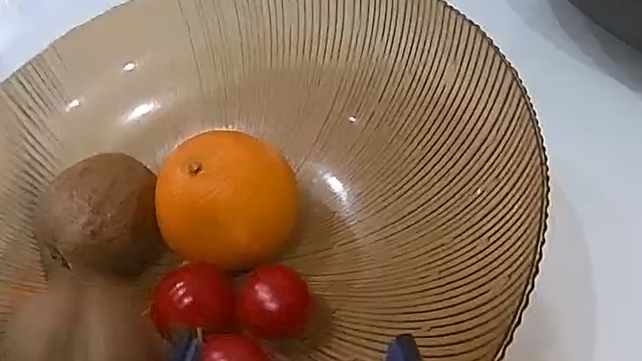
Find the distance between the large orange at (227, 199) and the camera. (in inches) Just the number. 7.9
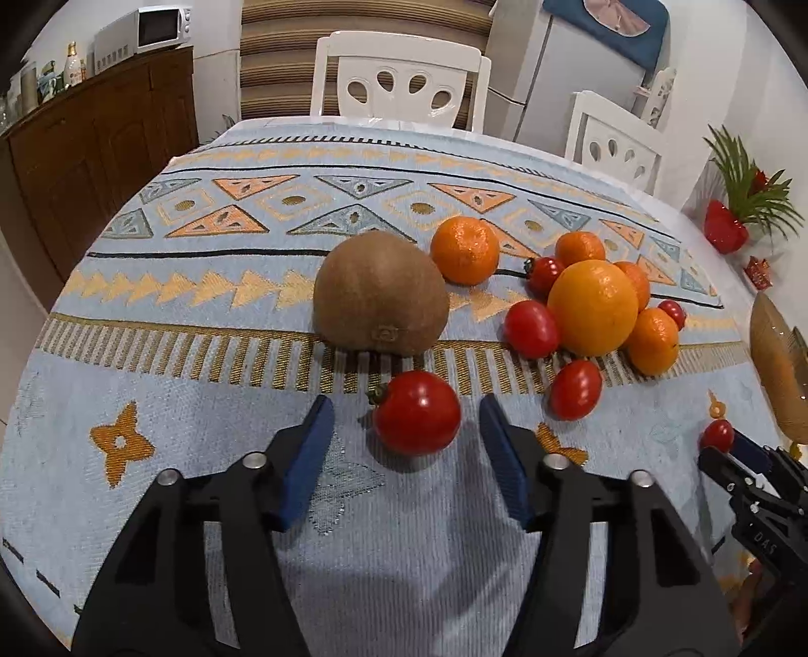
Find the distance between the red tomato at (416, 416) and the camera. (in inches) Just the number. 4.0
